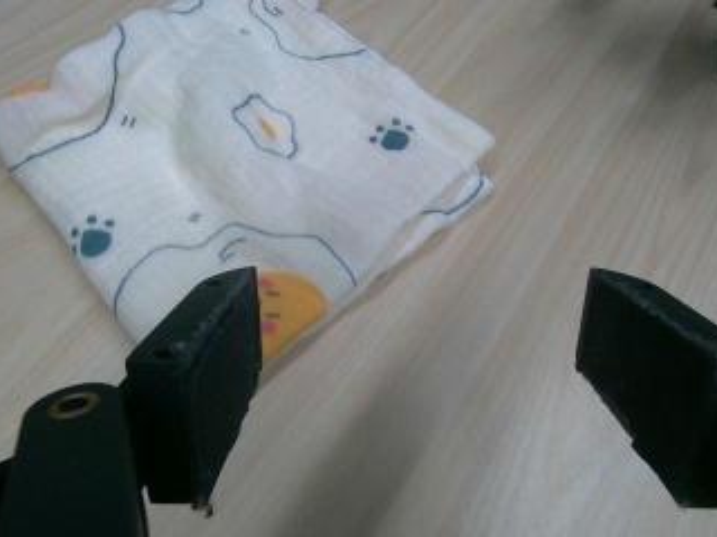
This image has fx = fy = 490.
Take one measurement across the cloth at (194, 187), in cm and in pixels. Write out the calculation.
True size ≈ 14.4 cm
Edge pixels: (84, 268), (377, 55)
Size in the image = √((377 - 84)² + (268 - 55)²) = 362 px
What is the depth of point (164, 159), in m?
0.18
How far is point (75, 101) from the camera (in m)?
0.18
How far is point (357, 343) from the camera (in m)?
0.17
